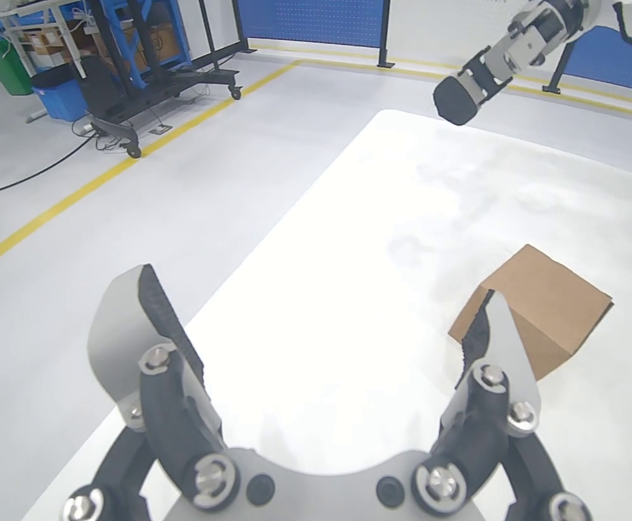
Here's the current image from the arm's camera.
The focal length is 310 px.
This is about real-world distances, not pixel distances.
### How far are the spot at (293, 458) and the spot at (42, 228) from each other?
About 179.4 centimeters.

### Now determine: the spot at (596, 115) or the spot at (525, 273), which is farther from the camera?
The spot at (596, 115).

### Need depth of the spot at (63, 65) from the camera.
About 232.4 centimeters.

### what is distance of the spot at (48, 440) to the camera
About 78.9 centimeters.

### Tell me whether the spot at (42, 228) is closer to the camera than the spot at (293, 458). Yes or no?
No.

### Report the depth value at the spot at (75, 284).
About 117.9 centimeters.

### The spot at (596, 115) and the spot at (525, 273): distance?
About 287.0 centimeters.

